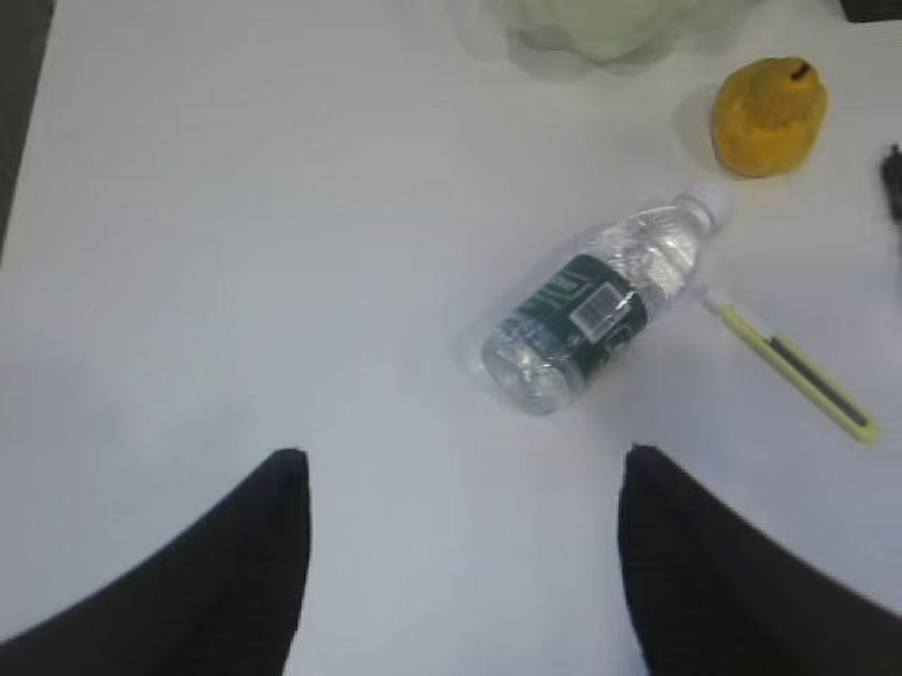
[request] If I poke the right side of the yellow pear near [771, 102], as seen in the image, does it move closer to the bottle near [553, 344]?
[reply] yes
[request] If you cropped rows off the top of the photo one at a time, which of the yellow pear near [771, 102] or the bottle near [553, 344] would disappear first?
[reply] the yellow pear
[request] Is the right half of the image free of the cap near [709, 200]?
[reply] no
[request] If this photo were turned upside down, which would then appear higher in it: the bottle near [553, 344] or the yellow pear near [771, 102]?
[reply] the bottle
[request] If this shot were printed on clear film and looked at from the back, would the yellow pear near [771, 102] appear on the right or left of the bottle near [553, 344]?
[reply] left
